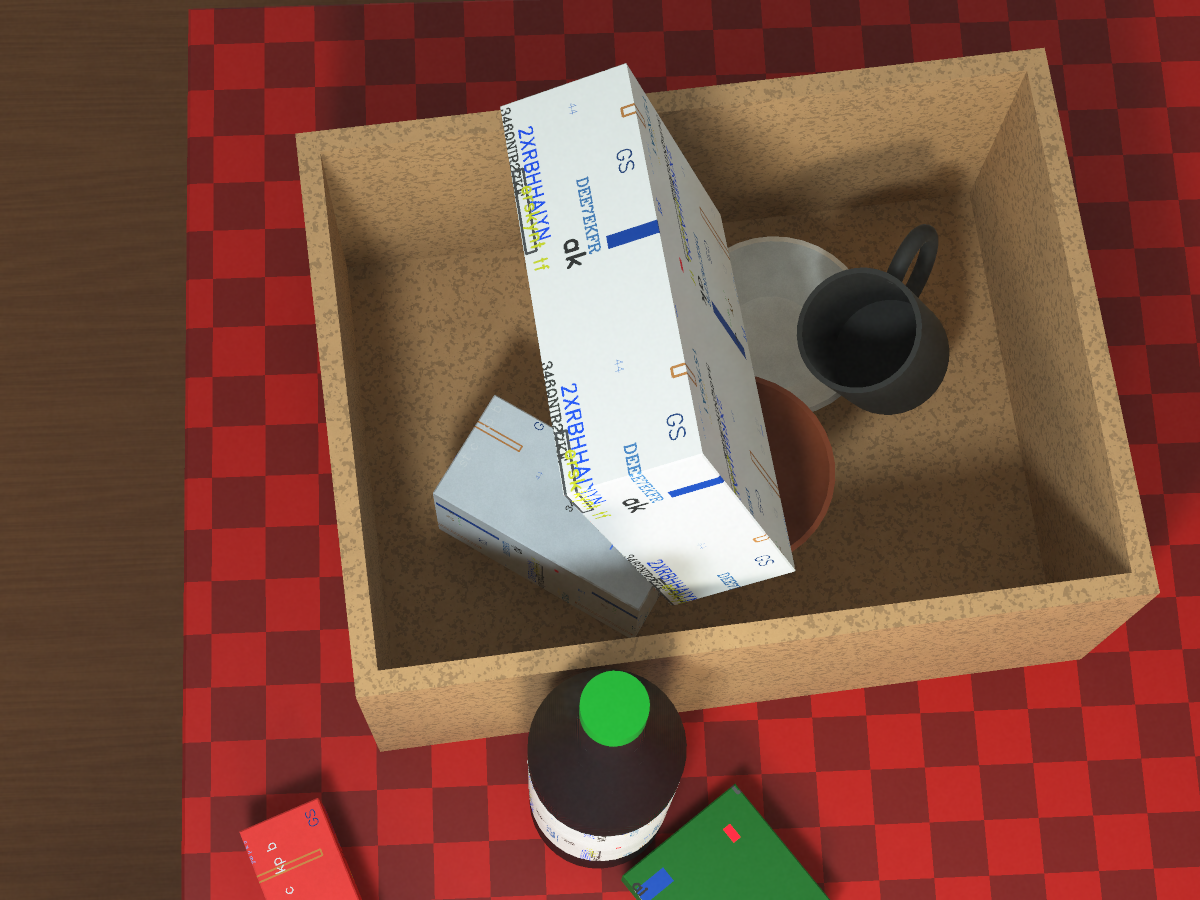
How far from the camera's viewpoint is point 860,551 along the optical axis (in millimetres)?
1285

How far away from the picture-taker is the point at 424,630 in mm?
1265

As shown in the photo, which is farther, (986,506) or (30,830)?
(30,830)

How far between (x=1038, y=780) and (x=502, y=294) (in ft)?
1.367

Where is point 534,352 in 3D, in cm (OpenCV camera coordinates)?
(-3.8, -5.7, 131.4)

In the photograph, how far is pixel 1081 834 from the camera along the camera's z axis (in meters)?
1.245

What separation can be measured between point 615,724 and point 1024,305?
1.405 feet

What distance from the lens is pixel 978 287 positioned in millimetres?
1332

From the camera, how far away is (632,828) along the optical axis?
107.7 centimetres

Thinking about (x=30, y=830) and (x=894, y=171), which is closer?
(x=894, y=171)

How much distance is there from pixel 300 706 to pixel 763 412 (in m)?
0.308

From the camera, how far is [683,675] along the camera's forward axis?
1149 mm

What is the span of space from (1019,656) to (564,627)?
254mm

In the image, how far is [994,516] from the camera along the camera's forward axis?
1.293 m

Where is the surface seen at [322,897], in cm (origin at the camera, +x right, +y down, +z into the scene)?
(-14.7, 23.7, 118.4)

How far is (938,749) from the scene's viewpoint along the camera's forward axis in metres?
1.256

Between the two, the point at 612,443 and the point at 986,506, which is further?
the point at 986,506
